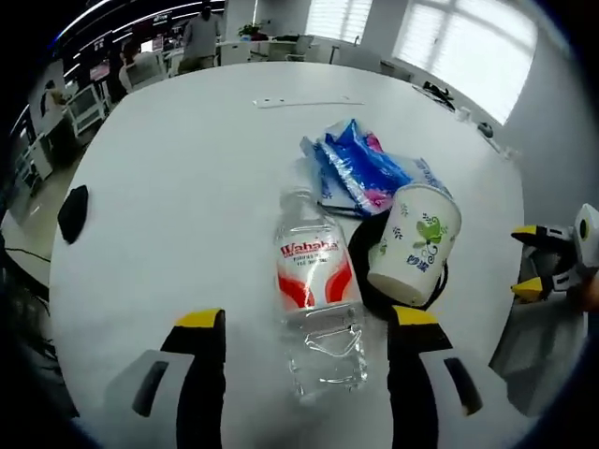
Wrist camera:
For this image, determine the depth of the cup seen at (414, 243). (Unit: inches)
4.8 inches
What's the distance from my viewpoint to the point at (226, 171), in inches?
8.9 inches
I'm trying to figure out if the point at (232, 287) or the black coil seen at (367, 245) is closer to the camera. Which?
the point at (232, 287)
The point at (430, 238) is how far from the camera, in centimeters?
12.0 centimeters
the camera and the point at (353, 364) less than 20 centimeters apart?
yep
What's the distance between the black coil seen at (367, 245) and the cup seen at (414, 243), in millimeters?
67 millimeters
